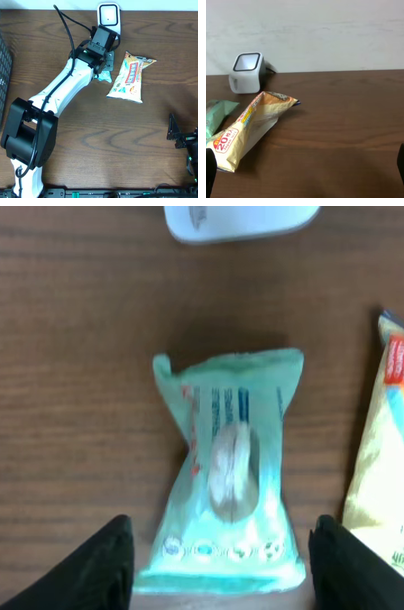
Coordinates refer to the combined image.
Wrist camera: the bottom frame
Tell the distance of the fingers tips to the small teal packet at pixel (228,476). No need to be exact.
6 centimetres

